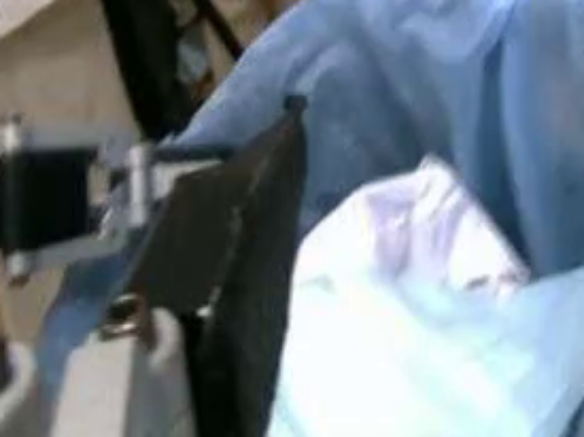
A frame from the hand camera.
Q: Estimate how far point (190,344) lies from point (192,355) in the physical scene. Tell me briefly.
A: roughly 1mm
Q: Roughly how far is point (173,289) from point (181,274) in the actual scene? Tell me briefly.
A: Approximately 3mm.
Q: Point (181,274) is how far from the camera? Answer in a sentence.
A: It's about 98mm away.
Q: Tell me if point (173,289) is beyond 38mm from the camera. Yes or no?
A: yes
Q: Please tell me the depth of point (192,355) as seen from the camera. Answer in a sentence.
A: That's 91mm.
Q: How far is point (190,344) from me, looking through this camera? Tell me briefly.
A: Estimated at 91mm.
